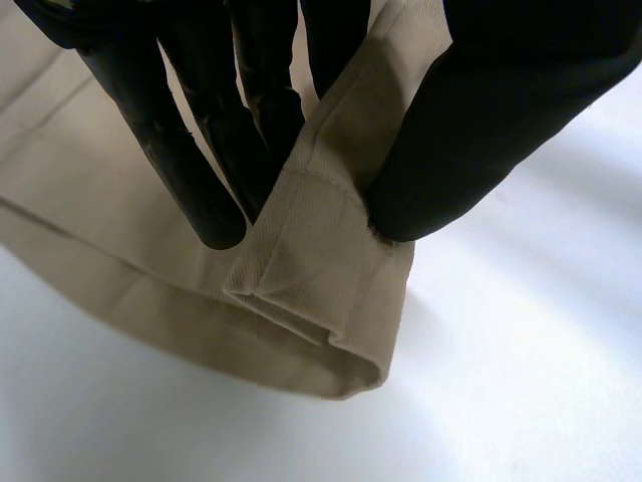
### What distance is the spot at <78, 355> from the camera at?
25.4 cm

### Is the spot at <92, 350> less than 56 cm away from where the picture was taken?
yes

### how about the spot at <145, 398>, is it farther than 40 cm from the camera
no

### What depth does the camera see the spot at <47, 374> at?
24.8 cm

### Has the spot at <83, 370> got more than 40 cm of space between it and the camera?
no

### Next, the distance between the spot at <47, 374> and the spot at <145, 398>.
6.4 cm

